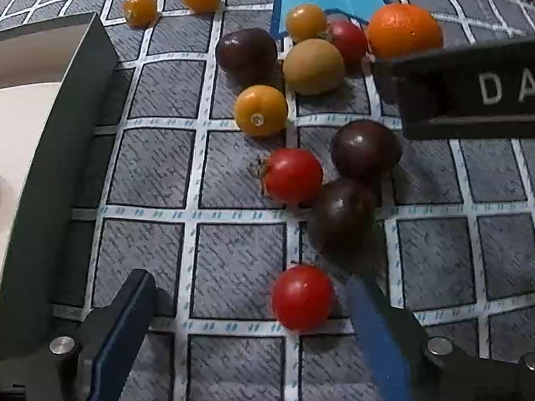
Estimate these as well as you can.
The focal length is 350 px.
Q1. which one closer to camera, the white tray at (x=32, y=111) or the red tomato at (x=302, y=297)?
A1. red tomato

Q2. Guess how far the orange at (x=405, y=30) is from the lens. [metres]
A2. 0.141

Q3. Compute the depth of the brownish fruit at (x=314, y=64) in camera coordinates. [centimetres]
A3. 14.5

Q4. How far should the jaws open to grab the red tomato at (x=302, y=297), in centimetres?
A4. 2.2

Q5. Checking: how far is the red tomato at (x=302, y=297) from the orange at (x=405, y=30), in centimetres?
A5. 12.5

